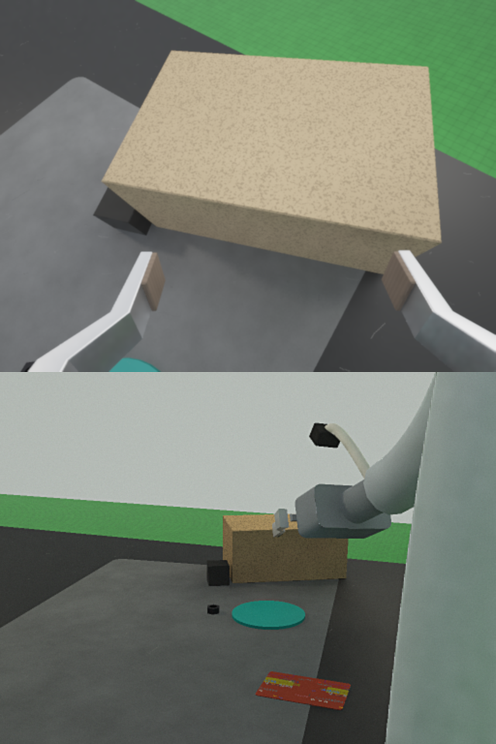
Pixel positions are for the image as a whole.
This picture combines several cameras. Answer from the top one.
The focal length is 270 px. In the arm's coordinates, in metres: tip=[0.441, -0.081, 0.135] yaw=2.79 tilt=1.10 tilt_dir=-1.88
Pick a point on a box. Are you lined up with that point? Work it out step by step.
Box: pixel (287, 156)
Spot straight below the gripper: (276, 289)
Gap right in the picture ≈ 0.011 m
Gap up in the picture ≈ 0.063 m
Picture right, in the arm's axes = (cos(yaw), sin(yaw)) = (cos(2.79), sin(2.79)) = (-0.939, 0.344)
Picture up, in the arm's axes = (-sin(yaw), cos(yaw)) = (-0.344, -0.939)
Move = gap right × picture right + gap up × picture up = 0.011 × (-0.939, 0.344) + 0.063 × (-0.344, -0.939) = (-0.032, -0.055) m
Target = tip + move = (0.441, -0.081) + (-0.032, -0.055) = (0.409, -0.136) m
Length of the move = √((-0.032)² + (-0.055)²) = 0.064 m
Lined up (within 0.02 m)? 0.064 ≥ 0.02, so no
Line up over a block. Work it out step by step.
Block: pixel (121, 214)
Spot straight below the gripper: (276, 289)
Gap right in the picture ≈ -0.118 m
Gap up in the picture ≈ 0.054 m
Picture right, in the arm's axes = (cos(yaw), sin(yaw)) = (cos(2.79), sin(2.79)) = (-0.939, 0.344)
Picture up, in the arm's axes = (-sin(yaw), cos(yaw)) = (-0.344, -0.939)
Move = gap right × picture right + gap up × picture up = -0.118 × (-0.939, 0.344) + 0.054 × (-0.344, -0.939) = (0.092, -0.091) m
Target = tip + move = (0.441, -0.081) + (0.092, -0.091) = (0.533, -0.172) m
Length of the move = √(0.092² + (-0.091)²) = 0.129 m
Lined up already (within 0.02 m)? 0.129 ≥ 0.02, so no
